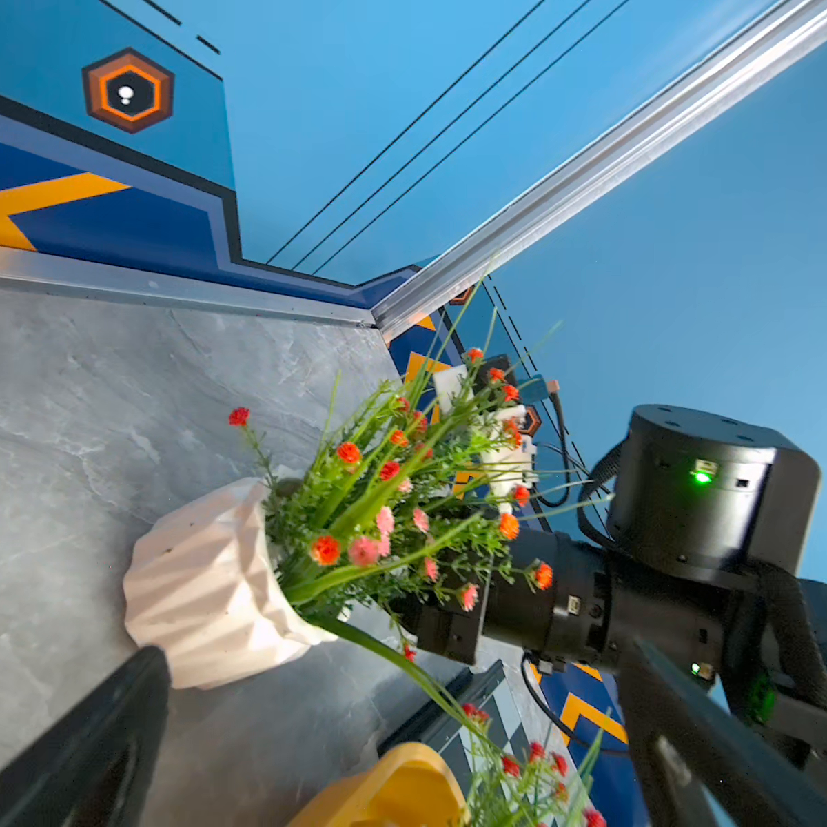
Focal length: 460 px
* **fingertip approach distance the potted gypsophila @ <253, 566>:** 0.089m
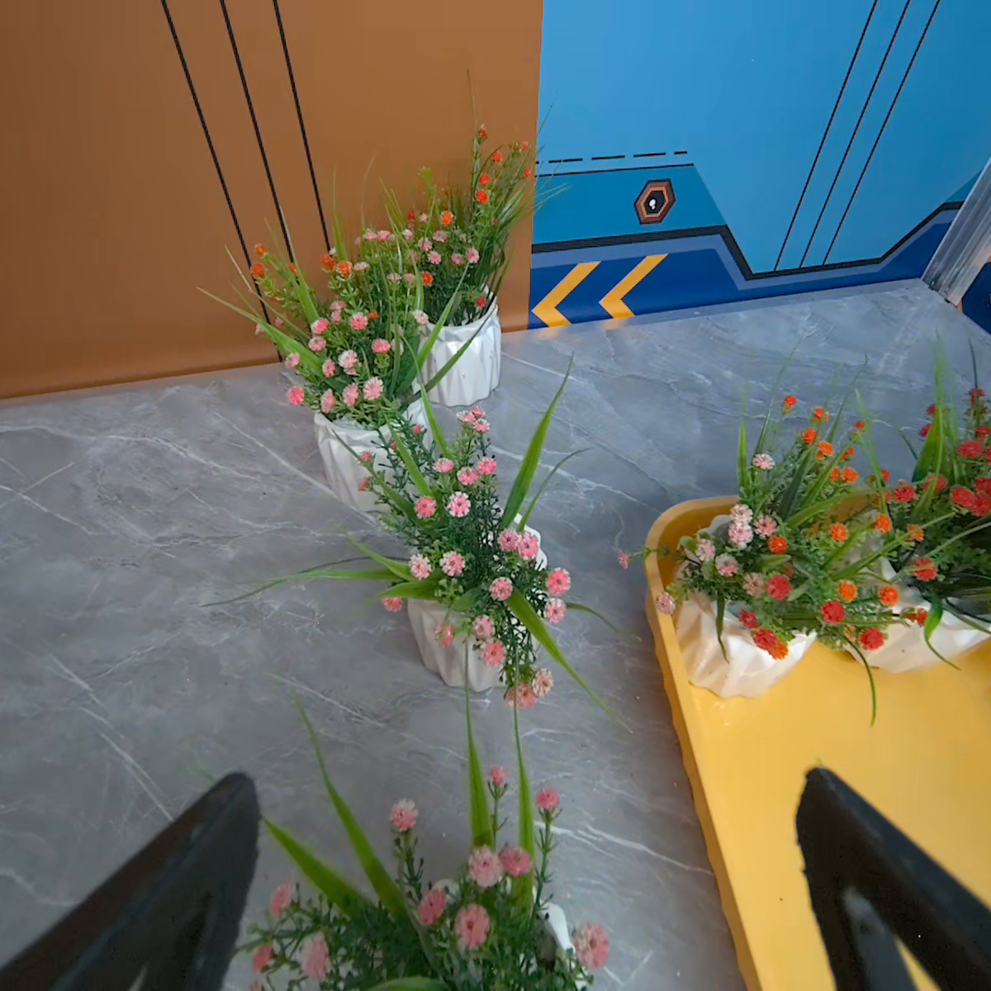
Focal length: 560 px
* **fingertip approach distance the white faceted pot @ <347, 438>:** 0.310m
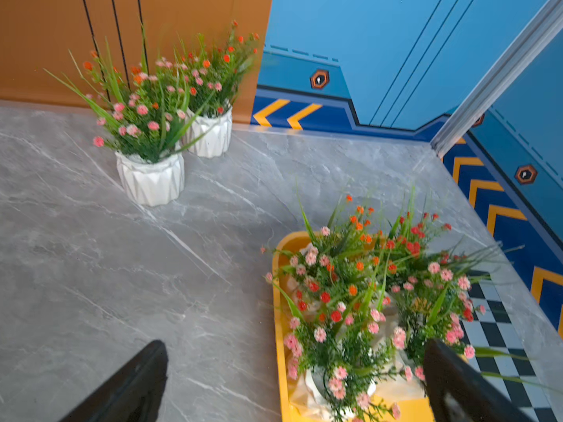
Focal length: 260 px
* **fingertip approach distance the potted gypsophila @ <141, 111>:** 0.243m
